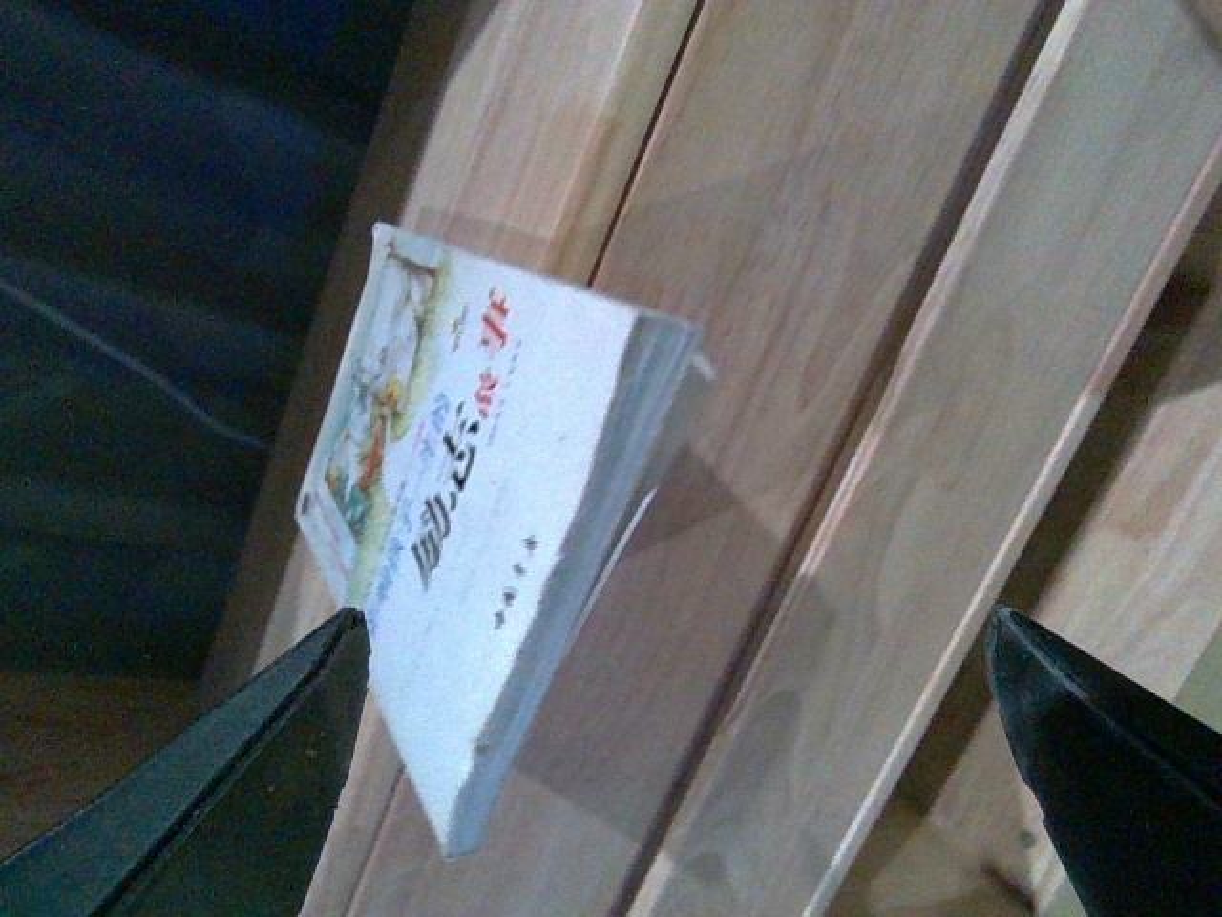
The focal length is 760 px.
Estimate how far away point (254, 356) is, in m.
0.553
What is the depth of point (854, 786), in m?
0.451
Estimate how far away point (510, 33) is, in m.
0.316
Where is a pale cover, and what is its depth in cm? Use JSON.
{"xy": [487, 554], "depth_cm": 19.3}
